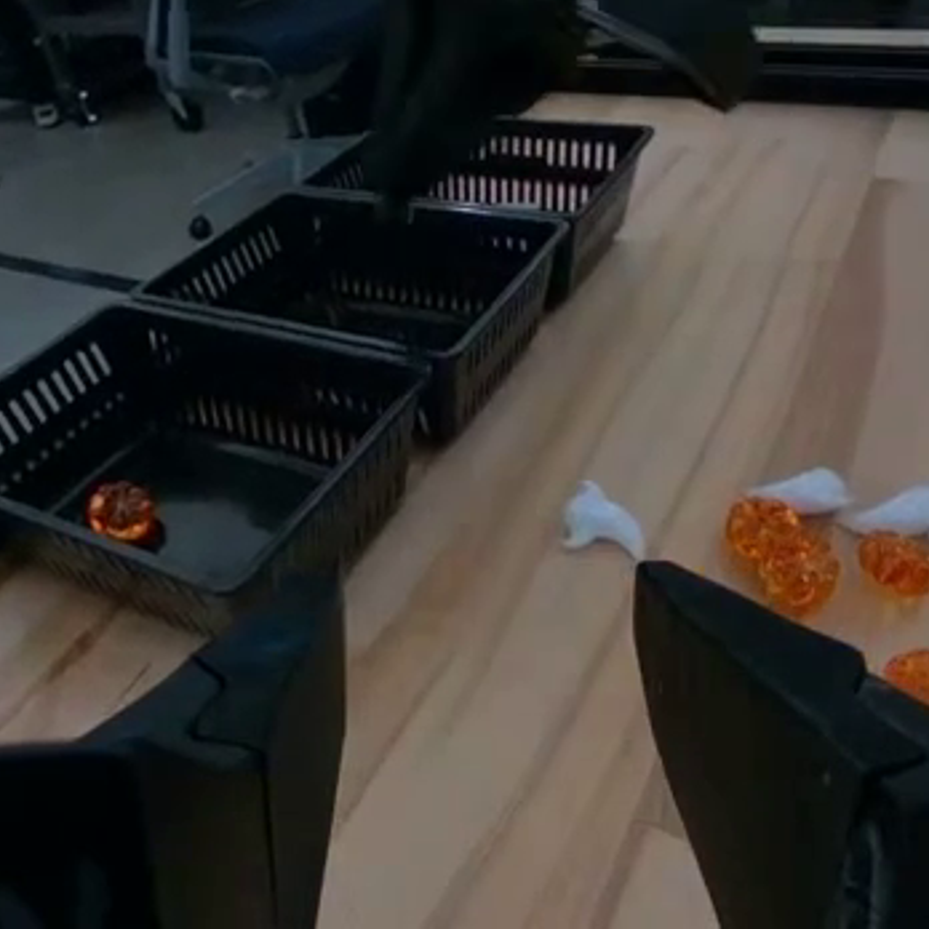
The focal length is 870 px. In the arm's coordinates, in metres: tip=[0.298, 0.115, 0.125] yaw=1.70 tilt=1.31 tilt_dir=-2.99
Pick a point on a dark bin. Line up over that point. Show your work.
Dark bin: pixel (551, 166)
Where the gripper would land: below the picture
Error right in the picture: about 0.035 m
Error up in the picture: about 0.387 m
Picture right, in the arm's axes = (cos(yaw), sin(yaw)) = (cos(1.70), sin(1.70)) = (-0.129, 0.992)
Picture up, in the arm's axes = (-sin(yaw), cos(yaw)) = (-0.992, -0.129)
Move = error right * picture right + error up * picture up = 0.035 * (-0.129, 0.992) + 0.387 * (-0.992, -0.129) = (-0.388, -0.015) m
Target = tip + move = (0.298, 0.115) + (-0.388, -0.015) = (-0.090, 0.100) m
Length of the move = sqrt((-0.388)^2 + (-0.015)^2) = 0.388 m
Already lined up (within 0.02 m)? 0.388 >= 0.02, so no
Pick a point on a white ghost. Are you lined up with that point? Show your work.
White ghost: pixel (599, 524)
Where the gripper would land: below the picture
Error right in the picture: about 0.027 m
Error up in the picture: about 0.145 m
Picture right, in the arm's axes = (cos(yaw), sin(yaw)) = (cos(1.70), sin(1.70)) = (-0.129, 0.992)
Picture up, in the arm's axes = (-sin(yaw), cos(yaw)) = (-0.992, -0.129)
Move = error right * picture right + error up * picture up = 0.027 * (-0.129, 0.992) + 0.145 * (-0.992, -0.129) = (-0.147, 0.008) m
Target = tip + move = (0.298, 0.115) + (-0.147, 0.008) = (0.151, 0.123) m
Length of the move = sqrt((-0.147)^2 + 0.008^2) = 0.147 m
Lined up (within 0.02 m)? 0.147 >= 0.02, so no
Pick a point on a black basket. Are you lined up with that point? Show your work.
Black basket: pixel (244, 417)
Where the gripper would land: below the picture
Error right in the picture: about -0.105 m
Error up in the picture: about 0.215 m
Picture right, in the arm's axes = (cos(yaw), sin(yaw)) = (cos(1.70), sin(1.70)) = (-0.129, 0.992)
Picture up, in the arm's axes = (-sin(yaw), cos(yaw)) = (-0.992, -0.129)
Move = error right * picture right + error up * picture up = -0.105 * (-0.129, 0.992) + 0.215 * (-0.992, -0.129) = (-0.200, -0.132) m
Target = tip + move = (0.298, 0.115) + (-0.200, -0.132) = (0.098, -0.017) m
Length of the move = sqrt((-0.200)^2 + (-0.132)^2) = 0.240 m
Lined up (within 0.02 m)? 0.240 >= 0.02, so no
